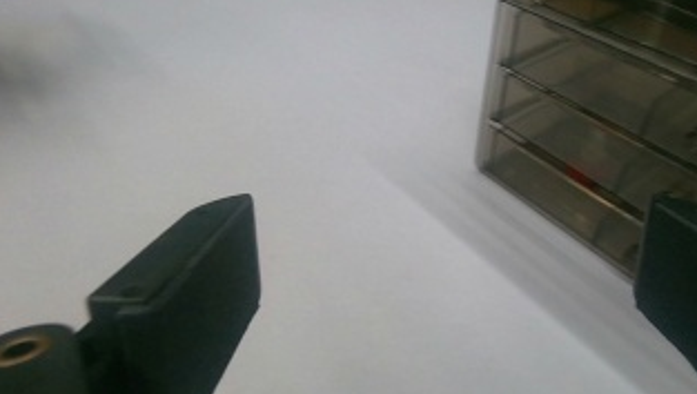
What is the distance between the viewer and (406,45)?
397 mm

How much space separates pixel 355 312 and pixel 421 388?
45 millimetres

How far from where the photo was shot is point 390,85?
0.353 m

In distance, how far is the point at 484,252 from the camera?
237mm

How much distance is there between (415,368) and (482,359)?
2.8cm

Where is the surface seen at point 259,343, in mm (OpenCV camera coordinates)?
(-37, 63, 212)

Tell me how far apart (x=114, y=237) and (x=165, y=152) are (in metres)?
0.070

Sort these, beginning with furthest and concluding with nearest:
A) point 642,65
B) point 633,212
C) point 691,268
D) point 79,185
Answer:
1. point 79,185
2. point 633,212
3. point 642,65
4. point 691,268

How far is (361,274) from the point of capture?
0.234 m

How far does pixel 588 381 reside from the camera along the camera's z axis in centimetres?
18.6

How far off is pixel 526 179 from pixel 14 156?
0.308 m

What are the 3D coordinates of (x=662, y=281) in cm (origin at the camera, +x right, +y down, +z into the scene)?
(5.6, 1.5, 8.2)

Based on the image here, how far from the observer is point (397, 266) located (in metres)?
0.235

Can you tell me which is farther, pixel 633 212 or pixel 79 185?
pixel 79 185

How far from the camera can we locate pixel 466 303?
0.713 ft

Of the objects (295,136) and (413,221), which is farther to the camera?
(295,136)

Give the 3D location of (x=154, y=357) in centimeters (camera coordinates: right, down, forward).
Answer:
(-2.4, 2.0, 6.4)

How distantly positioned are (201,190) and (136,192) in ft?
0.119

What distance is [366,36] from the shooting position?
41.2 cm

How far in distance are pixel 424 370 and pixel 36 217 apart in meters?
0.223

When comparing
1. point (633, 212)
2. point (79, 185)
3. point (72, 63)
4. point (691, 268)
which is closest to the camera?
point (691, 268)

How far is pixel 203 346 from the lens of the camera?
2.99 inches
